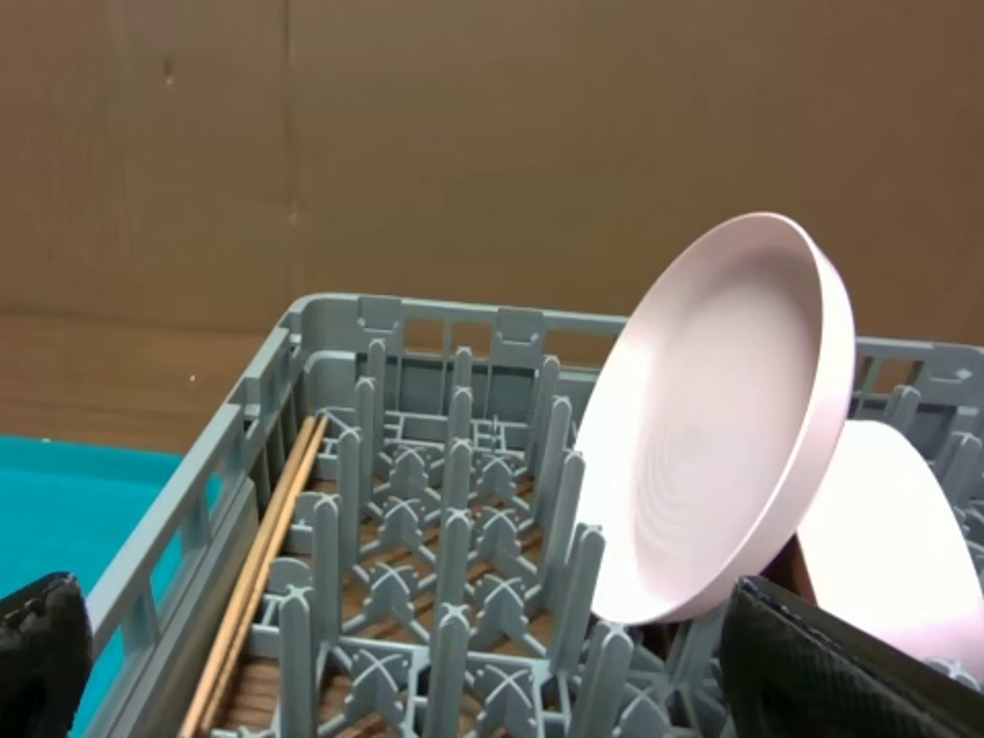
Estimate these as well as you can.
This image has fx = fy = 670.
Prompt: How far forward, along the gripper's axis, is the pale plate at (720, 400) from the tips of the jaws?
Response: 184 mm.

Prompt: Camera view: the pale plate at (720, 400) left or right of the gripper?
Response: Right.

